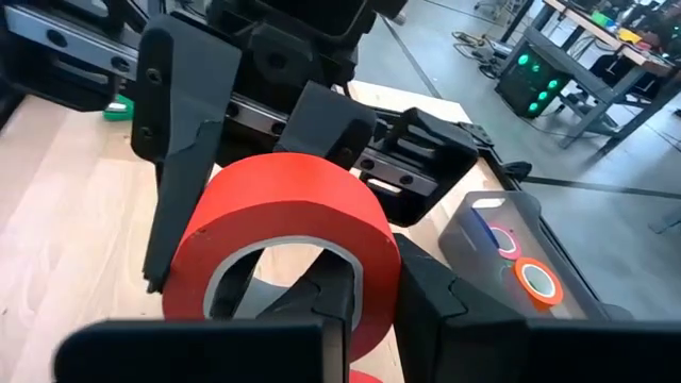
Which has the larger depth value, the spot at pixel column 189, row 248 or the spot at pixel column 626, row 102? The spot at pixel column 626, row 102.
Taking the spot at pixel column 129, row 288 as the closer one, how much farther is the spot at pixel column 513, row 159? Around 85.6 in.
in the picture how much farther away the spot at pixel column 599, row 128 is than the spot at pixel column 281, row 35 Around 112.1 in.
